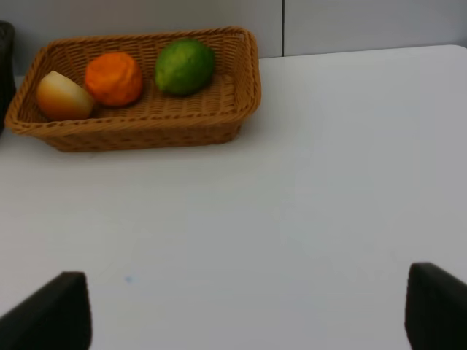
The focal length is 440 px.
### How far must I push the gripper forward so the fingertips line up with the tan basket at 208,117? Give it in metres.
Close to 0.380 m.

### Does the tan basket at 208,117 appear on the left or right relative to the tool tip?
Left!

